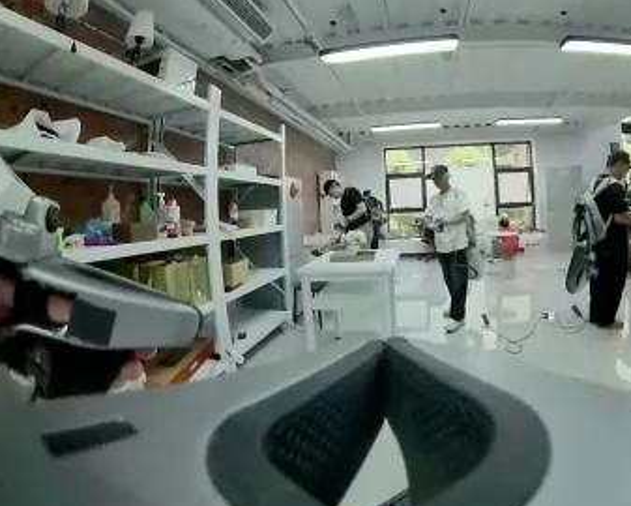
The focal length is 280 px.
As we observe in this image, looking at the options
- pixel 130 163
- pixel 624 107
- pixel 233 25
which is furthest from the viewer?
pixel 624 107

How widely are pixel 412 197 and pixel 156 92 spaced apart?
14.259ft

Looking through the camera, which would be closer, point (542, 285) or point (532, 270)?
point (542, 285)

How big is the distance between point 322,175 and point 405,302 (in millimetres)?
2843

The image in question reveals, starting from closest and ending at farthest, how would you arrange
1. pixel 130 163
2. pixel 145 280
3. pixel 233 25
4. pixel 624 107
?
1. pixel 130 163
2. pixel 145 280
3. pixel 233 25
4. pixel 624 107

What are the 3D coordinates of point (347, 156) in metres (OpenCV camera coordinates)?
(0.569, -1.831, 5.179)

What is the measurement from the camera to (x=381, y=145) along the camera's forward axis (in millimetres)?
4986

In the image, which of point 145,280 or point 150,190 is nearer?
point 145,280

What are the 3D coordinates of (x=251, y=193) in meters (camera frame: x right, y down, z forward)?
(-0.651, -0.576, 2.854)

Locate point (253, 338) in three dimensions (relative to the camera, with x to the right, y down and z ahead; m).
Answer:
(-0.500, 0.681, 2.328)

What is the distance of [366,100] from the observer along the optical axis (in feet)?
13.20

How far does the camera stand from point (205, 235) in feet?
5.90

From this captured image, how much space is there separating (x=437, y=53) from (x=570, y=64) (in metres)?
1.83

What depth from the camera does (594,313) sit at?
1.71 m

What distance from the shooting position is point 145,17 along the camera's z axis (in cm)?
116.6

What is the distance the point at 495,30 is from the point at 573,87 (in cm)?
235.3

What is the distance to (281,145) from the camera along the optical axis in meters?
2.62

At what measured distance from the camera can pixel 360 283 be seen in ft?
7.06

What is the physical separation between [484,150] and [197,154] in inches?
182.18

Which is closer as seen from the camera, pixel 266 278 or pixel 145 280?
pixel 145 280

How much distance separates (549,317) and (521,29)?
9.143 ft

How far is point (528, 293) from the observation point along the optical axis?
9.158ft

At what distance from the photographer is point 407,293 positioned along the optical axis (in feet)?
11.81
